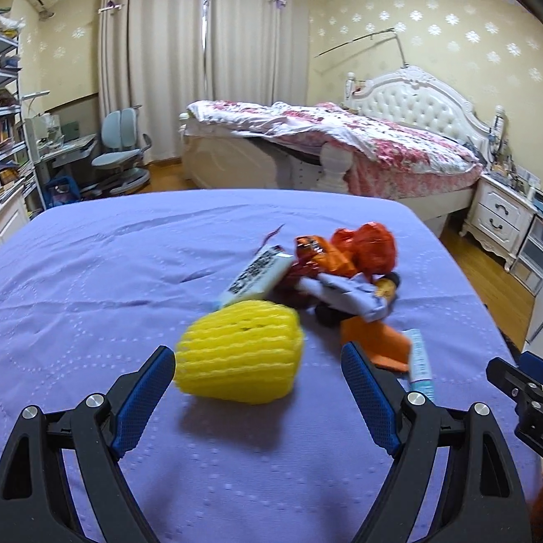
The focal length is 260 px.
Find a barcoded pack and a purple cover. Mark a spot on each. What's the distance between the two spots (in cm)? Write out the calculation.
Barcoded pack: at (258, 274), depth ~ 20.1 cm
Purple cover: at (87, 293), depth ~ 22.6 cm
Offset in the image plane ~ 17.9 cm
Depth offset = 22.6 - 20.1 = 2.5 cm
Total distance = sqrt(offset in the image plane**2 + depth offset**2) = sqrt(17.9**2 + 2.5**2) = 18.1 cm
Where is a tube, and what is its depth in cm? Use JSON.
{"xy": [421, 359], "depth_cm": 15.7}
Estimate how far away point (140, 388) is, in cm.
8.1
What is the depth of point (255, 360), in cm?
12.3
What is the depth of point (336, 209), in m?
0.364
